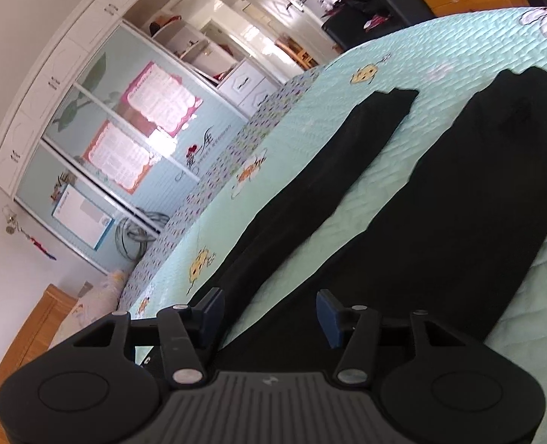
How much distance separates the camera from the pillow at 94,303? ~143 cm.
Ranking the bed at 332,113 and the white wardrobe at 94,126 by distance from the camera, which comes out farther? The white wardrobe.
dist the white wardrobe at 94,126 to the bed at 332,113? ~237 cm.
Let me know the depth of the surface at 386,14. ~103 cm.
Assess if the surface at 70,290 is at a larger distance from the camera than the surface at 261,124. Yes.
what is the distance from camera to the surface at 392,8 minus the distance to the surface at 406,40 ~42 cm.
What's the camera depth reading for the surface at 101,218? ~227 cm.
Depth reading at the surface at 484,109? ~18 cm.
